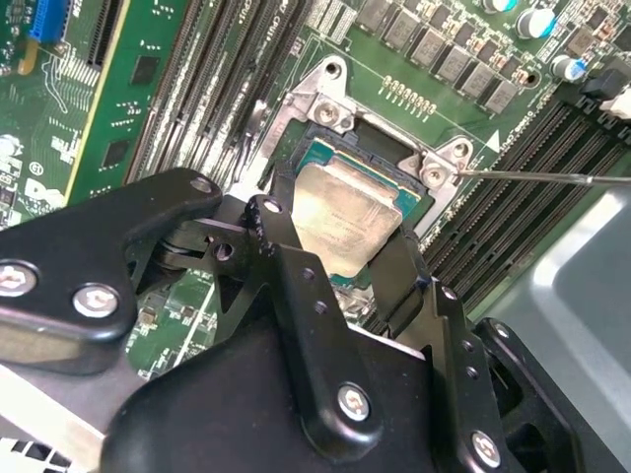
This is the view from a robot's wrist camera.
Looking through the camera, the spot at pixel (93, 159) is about 120 millimetres away.
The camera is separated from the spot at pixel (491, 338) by 110 millimetres.
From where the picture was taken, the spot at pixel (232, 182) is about 152 millimetres away.
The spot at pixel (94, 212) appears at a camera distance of 77 millimetres.
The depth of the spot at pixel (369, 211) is 141 millimetres.
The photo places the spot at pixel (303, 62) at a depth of 132 millimetres.
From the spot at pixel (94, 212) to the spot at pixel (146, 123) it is 71 millimetres.
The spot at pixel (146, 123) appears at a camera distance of 137 millimetres.
